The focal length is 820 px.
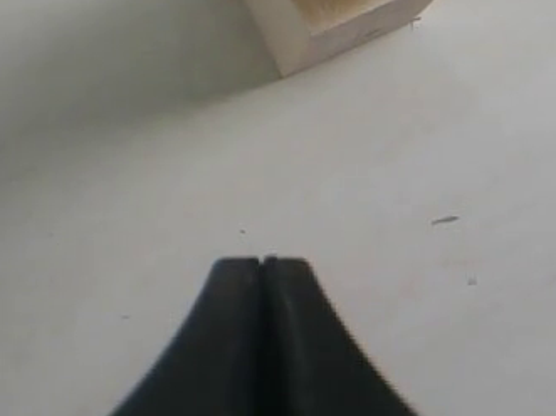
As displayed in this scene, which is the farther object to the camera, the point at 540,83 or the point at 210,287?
the point at 540,83

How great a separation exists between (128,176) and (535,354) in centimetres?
21.7

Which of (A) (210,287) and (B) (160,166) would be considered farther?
(B) (160,166)

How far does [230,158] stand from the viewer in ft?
1.347

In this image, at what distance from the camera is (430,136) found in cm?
42.6

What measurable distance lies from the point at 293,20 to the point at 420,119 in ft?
0.346

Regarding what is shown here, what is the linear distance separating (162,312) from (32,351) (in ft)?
0.198

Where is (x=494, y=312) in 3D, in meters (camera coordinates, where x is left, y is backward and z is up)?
(-0.107, -0.422, -0.051)

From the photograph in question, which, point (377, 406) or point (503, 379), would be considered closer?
point (377, 406)

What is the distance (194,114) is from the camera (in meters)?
0.410

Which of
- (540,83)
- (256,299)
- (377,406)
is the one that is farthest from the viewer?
(540,83)

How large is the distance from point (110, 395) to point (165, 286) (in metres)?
0.054

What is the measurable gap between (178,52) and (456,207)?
16.1cm

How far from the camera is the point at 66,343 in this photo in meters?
0.392

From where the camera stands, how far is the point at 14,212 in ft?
1.292

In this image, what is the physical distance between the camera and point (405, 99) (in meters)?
0.426

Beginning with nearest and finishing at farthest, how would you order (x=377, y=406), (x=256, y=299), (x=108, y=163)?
(x=377, y=406), (x=256, y=299), (x=108, y=163)

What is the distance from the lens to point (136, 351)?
15.62 inches

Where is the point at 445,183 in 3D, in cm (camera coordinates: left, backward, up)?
(-8.5, -42.5, 1.3)

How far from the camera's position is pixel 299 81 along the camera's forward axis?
419 millimetres

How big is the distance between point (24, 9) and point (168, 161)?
10.6 centimetres

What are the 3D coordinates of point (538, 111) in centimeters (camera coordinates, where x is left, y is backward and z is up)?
(-13.7, -43.5, 5.1)

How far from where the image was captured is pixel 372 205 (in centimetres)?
41.9
